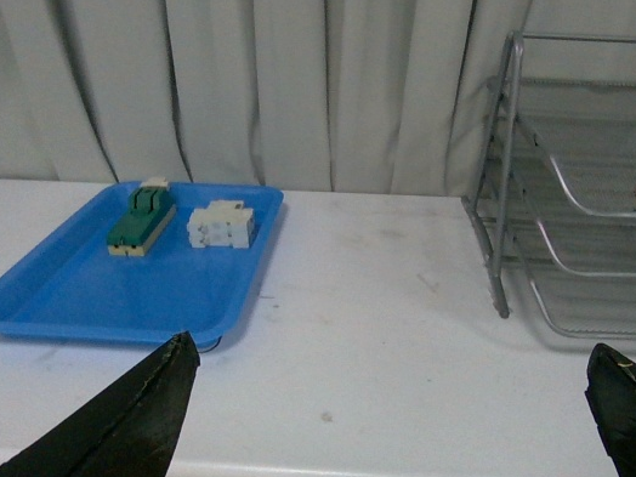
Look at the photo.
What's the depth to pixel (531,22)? 59.1 cm.
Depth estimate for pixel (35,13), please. 63.0 cm.
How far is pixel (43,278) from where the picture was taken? 55.8 cm.
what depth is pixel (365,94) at 65.5 cm.
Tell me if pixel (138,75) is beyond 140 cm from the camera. No.
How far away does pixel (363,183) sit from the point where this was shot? 73.8 cm.
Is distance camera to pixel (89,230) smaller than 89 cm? Yes.
